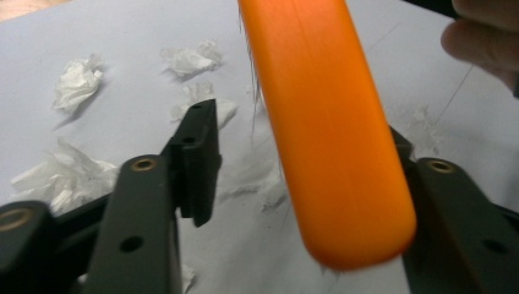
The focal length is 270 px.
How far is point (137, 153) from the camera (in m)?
0.19
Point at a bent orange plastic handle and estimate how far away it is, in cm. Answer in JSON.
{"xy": [351, 202], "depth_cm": 6.2}
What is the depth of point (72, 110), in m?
0.20
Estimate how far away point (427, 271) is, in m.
0.06
